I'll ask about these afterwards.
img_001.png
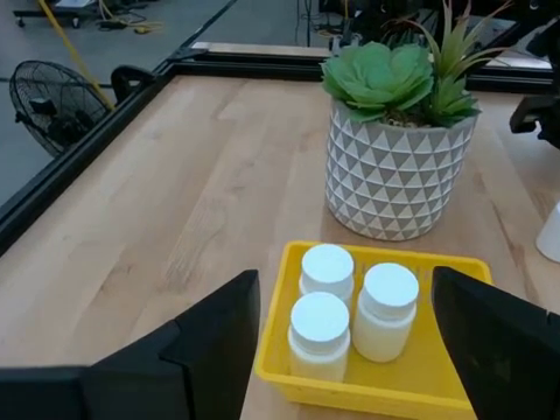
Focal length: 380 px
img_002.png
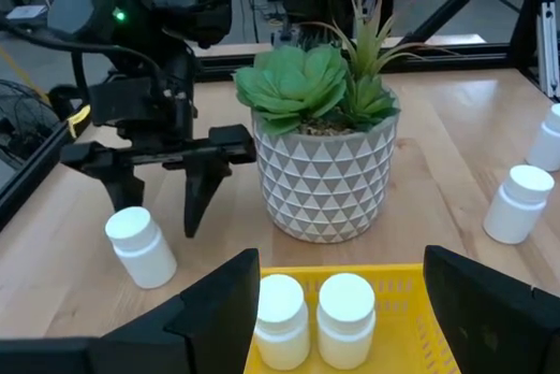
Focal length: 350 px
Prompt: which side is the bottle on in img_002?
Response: right

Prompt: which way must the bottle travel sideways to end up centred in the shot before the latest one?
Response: left

